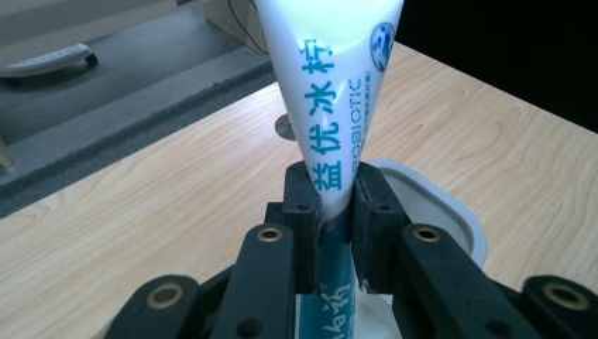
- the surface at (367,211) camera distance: 8.0 cm
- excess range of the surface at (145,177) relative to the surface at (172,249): 5.2 cm
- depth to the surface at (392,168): 17.3 cm
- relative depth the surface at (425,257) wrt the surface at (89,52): -146.8 cm
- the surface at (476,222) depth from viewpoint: 15.2 cm
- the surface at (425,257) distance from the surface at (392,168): 11.5 cm
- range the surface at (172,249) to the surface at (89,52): 171.2 cm
